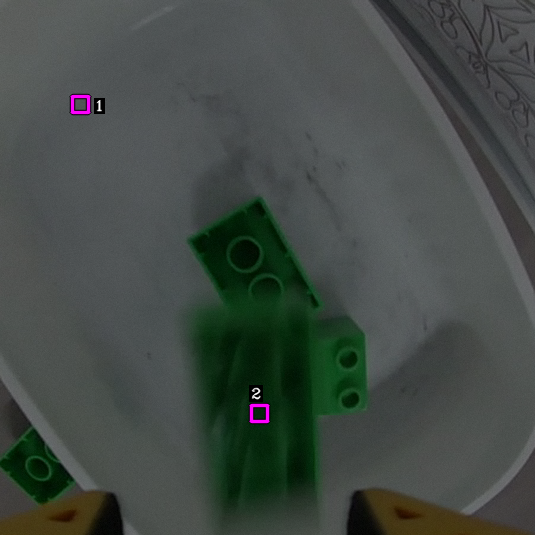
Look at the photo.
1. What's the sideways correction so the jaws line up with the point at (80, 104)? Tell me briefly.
Close to 3 inches left.
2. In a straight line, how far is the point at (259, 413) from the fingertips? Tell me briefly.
3 inches, roughly.
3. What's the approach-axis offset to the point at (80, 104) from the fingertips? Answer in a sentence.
That'd be 6 inches.
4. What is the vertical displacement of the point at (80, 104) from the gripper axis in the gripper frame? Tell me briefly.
2 inches up in the tool frame.
